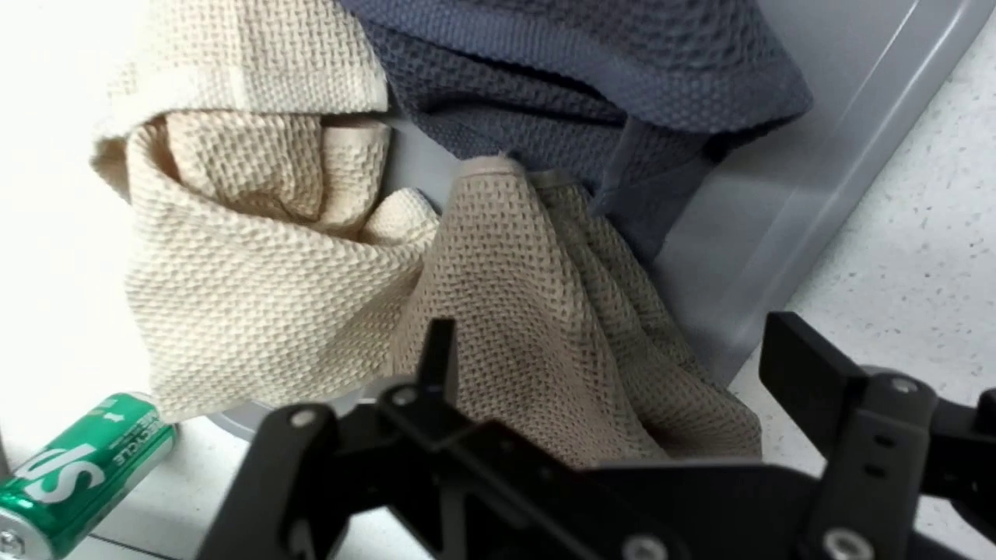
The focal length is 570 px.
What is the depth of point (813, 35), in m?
0.23
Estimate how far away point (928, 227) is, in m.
0.26
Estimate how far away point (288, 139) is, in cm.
24.1
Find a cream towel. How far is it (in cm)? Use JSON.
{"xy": [275, 263], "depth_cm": 22.5}
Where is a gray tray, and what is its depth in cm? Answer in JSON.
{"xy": [876, 51], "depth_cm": 23.1}
